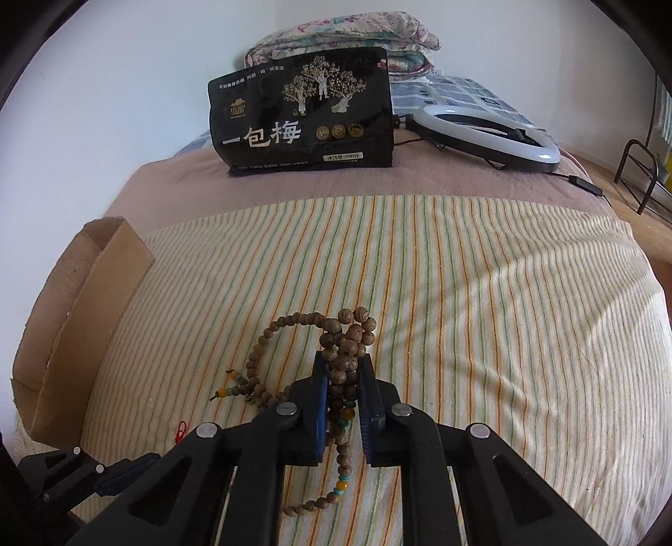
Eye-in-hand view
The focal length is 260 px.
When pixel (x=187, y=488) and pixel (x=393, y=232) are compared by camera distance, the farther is pixel (x=393, y=232).
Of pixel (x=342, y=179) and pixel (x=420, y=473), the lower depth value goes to pixel (x=420, y=473).
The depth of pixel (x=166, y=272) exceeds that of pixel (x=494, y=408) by 10.7 cm.
